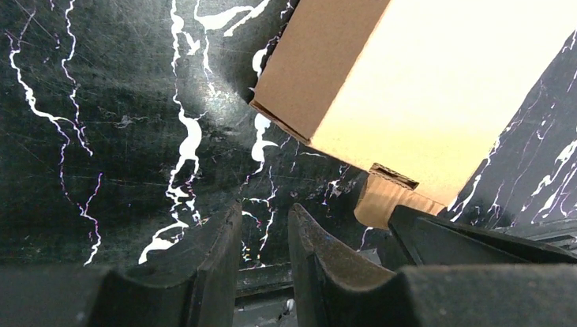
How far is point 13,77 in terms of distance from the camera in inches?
4.10

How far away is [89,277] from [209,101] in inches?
4.52

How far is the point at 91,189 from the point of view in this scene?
13.2 centimetres

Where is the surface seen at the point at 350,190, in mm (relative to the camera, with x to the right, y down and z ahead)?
(36, 16, 206)

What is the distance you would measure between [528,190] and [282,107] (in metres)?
0.299

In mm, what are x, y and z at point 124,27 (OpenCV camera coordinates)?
(-56, -47, 113)

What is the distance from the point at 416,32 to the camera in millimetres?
107

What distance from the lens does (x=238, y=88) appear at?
143 mm

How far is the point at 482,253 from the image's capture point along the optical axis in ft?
0.538

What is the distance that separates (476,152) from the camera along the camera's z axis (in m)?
0.149

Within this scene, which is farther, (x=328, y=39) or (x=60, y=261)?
(x=60, y=261)

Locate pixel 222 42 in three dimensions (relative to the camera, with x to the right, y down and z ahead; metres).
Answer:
(-0.026, -0.047, 0.132)

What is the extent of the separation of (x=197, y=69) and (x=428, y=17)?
82 millimetres

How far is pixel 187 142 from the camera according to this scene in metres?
0.143

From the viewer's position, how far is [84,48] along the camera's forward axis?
11.0 cm

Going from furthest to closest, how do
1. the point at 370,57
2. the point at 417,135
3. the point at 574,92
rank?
the point at 574,92 > the point at 417,135 > the point at 370,57

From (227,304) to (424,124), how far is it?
9.3cm

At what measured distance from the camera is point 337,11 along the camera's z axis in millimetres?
115

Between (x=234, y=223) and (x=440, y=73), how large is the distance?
89mm

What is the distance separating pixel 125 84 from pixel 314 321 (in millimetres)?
103

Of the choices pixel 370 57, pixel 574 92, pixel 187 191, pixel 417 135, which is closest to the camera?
pixel 370 57

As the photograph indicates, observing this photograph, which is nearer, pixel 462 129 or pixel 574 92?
pixel 462 129

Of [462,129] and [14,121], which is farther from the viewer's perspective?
[462,129]
